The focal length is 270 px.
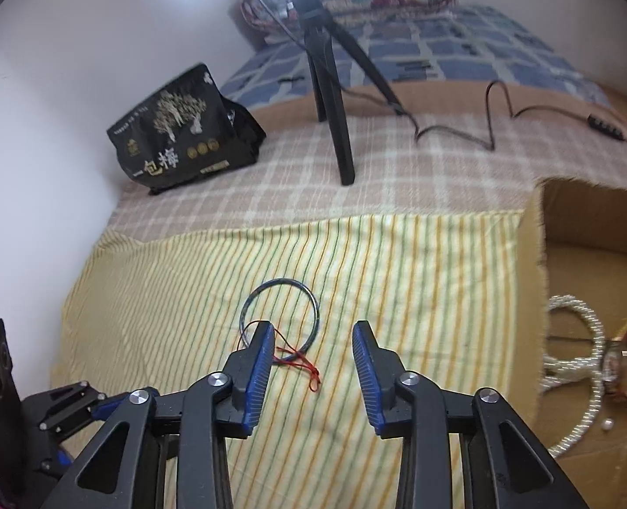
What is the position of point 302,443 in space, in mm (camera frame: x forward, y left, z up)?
(152, 7, -129)

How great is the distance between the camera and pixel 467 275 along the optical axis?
170 mm

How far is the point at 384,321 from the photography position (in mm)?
178

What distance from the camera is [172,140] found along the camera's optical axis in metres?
0.313

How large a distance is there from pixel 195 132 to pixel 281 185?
14.4 centimetres

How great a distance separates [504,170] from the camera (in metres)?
0.203

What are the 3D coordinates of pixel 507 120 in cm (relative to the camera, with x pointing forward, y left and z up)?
(23.0, -23.0, 16.0)

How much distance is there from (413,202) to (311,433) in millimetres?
198

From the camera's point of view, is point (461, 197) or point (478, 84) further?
point (478, 84)

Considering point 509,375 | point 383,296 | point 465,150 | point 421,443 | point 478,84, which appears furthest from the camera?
point 478,84

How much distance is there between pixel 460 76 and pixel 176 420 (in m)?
0.522

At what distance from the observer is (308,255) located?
227 mm

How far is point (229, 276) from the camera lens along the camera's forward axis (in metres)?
0.245

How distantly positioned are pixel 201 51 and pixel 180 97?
22.10 inches

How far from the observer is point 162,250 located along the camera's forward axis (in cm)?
30.1

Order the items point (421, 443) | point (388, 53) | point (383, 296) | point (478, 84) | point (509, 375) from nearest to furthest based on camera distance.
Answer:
point (421, 443) < point (509, 375) < point (383, 296) < point (478, 84) < point (388, 53)

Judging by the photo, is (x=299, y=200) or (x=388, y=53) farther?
(x=388, y=53)

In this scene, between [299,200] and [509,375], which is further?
[299,200]

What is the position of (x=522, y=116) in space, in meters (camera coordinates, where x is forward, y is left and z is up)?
(0.226, -0.259, 0.173)

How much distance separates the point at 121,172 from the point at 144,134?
225 mm

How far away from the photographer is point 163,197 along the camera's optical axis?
0.377 meters

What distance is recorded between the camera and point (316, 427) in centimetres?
15.5

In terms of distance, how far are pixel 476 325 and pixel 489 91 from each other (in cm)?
32.8
